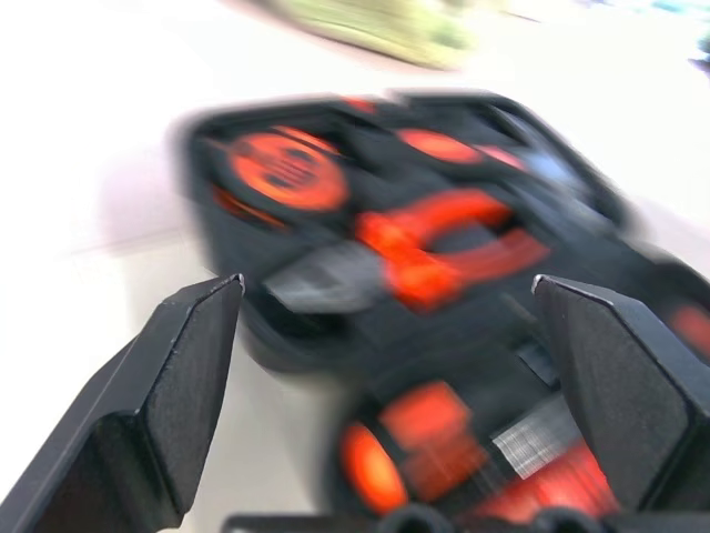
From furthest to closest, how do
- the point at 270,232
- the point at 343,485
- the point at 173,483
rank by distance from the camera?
the point at 270,232, the point at 343,485, the point at 173,483

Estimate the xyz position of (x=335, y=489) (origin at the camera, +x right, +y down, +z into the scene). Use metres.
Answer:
(-0.006, 0.066, 0.129)

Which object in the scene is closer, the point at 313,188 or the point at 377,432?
the point at 377,432

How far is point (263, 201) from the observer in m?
0.17

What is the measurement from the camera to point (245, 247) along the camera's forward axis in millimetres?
155

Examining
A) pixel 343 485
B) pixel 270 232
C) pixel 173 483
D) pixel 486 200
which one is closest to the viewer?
pixel 173 483

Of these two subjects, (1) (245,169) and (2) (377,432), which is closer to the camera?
(2) (377,432)

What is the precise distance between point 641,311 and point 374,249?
0.11 m

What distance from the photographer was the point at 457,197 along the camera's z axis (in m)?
0.20

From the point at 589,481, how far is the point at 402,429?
0.196ft

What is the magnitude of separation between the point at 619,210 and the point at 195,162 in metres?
0.23

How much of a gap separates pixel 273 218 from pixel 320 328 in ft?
0.16

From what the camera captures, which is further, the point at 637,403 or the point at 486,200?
the point at 486,200

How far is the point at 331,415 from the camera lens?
0.468 feet

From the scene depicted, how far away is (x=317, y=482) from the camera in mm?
131

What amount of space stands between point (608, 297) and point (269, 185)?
0.13 m

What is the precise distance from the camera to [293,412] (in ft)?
0.46

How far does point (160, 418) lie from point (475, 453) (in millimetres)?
102

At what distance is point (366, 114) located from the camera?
0.23 metres

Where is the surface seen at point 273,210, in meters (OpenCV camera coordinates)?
(-0.031, -0.022, 0.165)

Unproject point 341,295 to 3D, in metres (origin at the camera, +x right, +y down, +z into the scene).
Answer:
(-0.005, 0.009, 0.148)

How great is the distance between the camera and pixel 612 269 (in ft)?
0.62

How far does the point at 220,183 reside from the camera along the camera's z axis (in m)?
0.17
